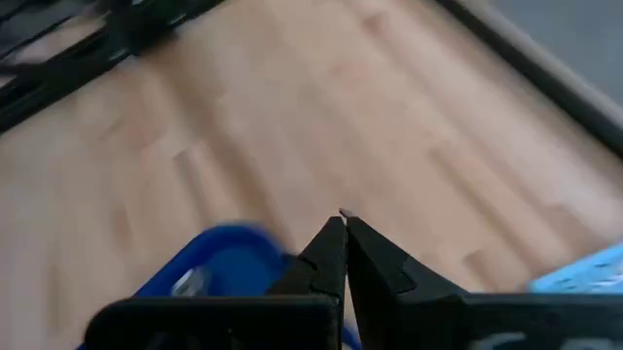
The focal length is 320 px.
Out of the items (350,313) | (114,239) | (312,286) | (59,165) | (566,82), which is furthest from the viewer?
(59,165)

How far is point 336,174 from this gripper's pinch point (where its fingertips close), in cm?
25.5

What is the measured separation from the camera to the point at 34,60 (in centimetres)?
54.6

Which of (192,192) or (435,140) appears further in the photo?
(192,192)

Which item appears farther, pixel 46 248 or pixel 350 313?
pixel 46 248

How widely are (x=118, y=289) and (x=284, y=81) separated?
0.33 metres

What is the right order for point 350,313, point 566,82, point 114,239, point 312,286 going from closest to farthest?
point 312,286
point 350,313
point 566,82
point 114,239

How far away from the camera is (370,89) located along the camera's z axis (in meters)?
0.40

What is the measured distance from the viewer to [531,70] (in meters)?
0.35

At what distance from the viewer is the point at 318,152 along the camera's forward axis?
14.88 inches

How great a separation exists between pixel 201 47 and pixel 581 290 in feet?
1.79

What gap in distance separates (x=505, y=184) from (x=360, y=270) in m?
0.30

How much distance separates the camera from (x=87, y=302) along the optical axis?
36.8 cm

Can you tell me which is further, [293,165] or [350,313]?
[293,165]

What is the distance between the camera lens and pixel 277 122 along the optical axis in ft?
1.33

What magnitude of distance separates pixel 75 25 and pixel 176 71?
25.9 centimetres

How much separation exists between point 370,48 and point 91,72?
0.45m

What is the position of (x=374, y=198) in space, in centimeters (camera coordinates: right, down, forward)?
(6.3, 2.4, 34.3)

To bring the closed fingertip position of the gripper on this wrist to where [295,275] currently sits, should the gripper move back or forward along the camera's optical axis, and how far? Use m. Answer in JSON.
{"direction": "back", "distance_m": 0.044}

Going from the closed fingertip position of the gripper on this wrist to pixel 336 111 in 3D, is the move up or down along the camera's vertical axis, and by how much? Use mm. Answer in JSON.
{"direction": "up", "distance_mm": 100}

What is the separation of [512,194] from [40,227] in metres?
0.58

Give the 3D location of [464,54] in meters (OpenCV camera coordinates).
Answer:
(0.182, -0.149, 0.384)

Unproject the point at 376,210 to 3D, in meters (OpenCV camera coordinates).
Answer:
(0.064, 0.036, 0.338)

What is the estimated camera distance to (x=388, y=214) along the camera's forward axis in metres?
0.33

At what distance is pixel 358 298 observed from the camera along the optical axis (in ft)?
0.28

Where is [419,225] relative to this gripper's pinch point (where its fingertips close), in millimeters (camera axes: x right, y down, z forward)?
(94, 31, 213)

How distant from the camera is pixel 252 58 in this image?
1.494 feet
